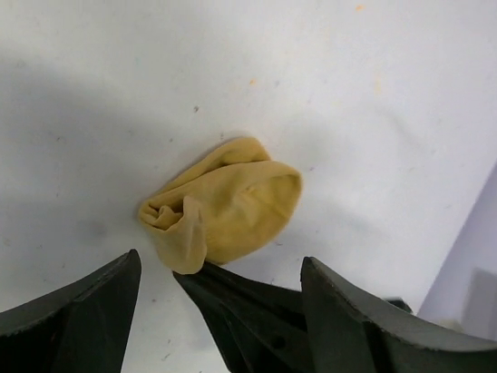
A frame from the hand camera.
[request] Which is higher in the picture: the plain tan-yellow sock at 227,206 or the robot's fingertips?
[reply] the plain tan-yellow sock at 227,206
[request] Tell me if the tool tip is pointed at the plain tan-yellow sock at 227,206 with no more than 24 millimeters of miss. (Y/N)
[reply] N
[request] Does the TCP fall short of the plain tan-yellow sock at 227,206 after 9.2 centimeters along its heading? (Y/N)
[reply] N
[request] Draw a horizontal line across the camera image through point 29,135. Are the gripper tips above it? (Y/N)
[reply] N
